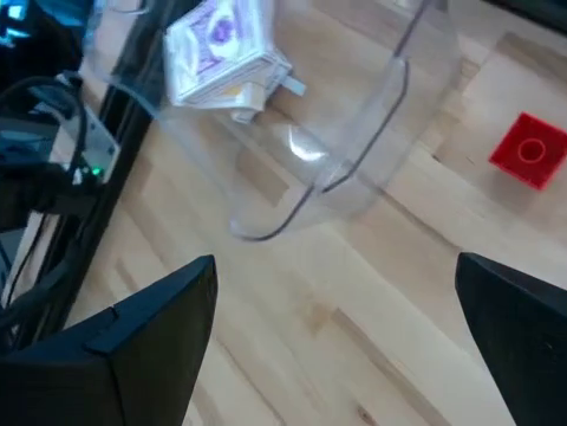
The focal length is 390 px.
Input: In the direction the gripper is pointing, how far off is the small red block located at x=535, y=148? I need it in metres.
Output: Approximately 0.110 m.
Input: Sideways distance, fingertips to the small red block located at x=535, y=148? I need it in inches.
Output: Right by 4.4 in.
